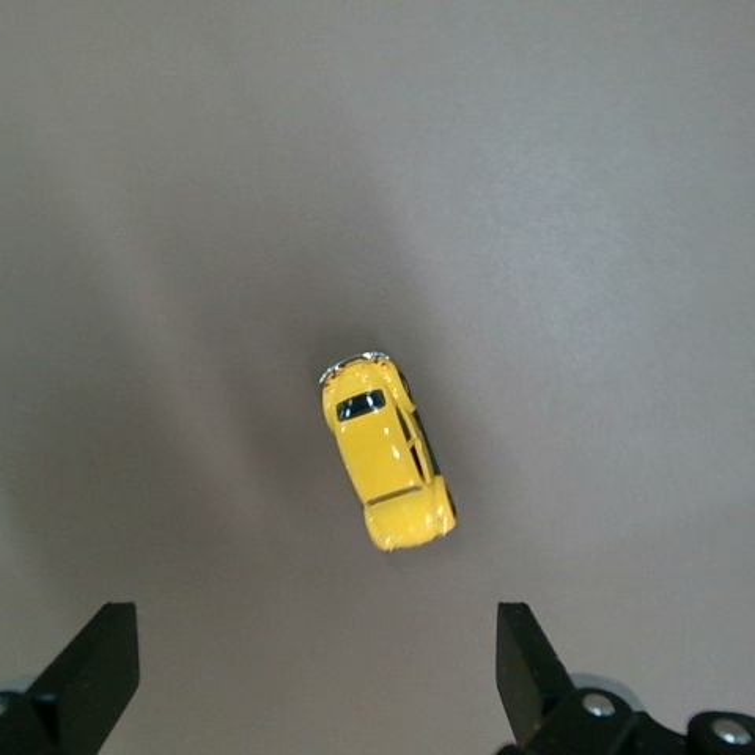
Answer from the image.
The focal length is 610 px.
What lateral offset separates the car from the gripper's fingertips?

17mm to the right

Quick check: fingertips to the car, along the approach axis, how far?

146mm

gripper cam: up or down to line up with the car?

up

